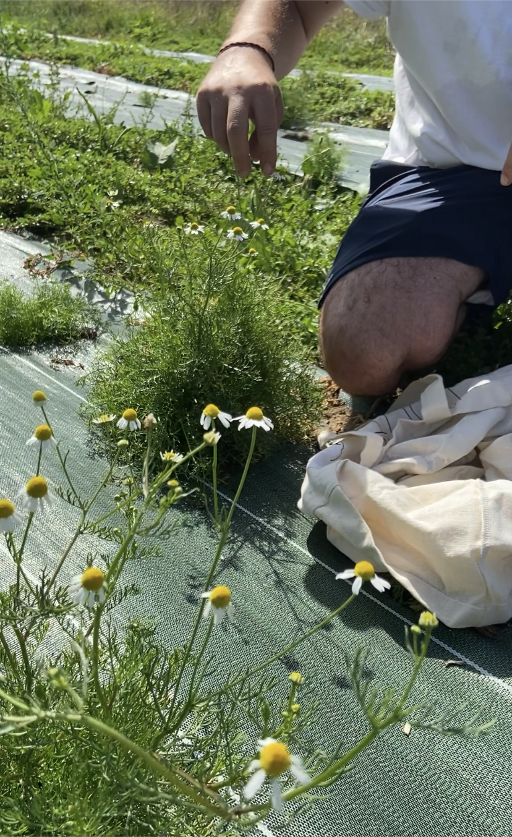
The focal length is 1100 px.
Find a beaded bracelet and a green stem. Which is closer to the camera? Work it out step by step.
Beaded bracelet: at (253, 47), depth ≈ 139.8 cm
Green stem: at (211, 570), depth ≈ 88.5 cm
Depths: 88.5 < 139.8
Closer to the camera: green stem
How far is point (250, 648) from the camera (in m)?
1.09
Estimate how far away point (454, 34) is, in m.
1.43
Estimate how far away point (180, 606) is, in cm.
111.5
